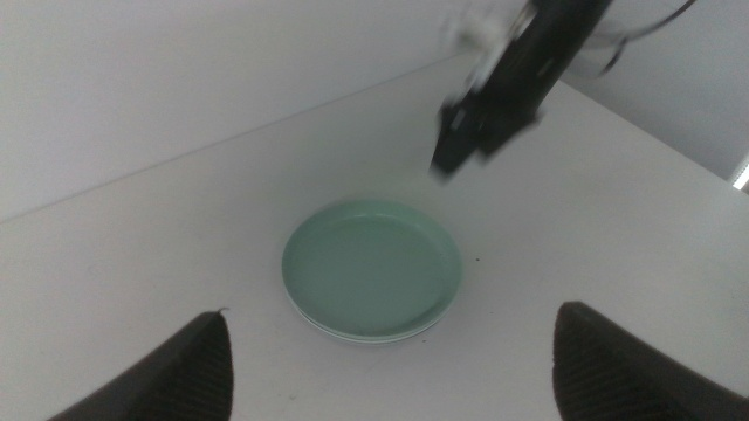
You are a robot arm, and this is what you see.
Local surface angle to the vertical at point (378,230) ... 88°
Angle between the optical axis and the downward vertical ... 44°
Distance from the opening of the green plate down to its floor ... 13 mm
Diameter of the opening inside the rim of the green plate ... 174 mm
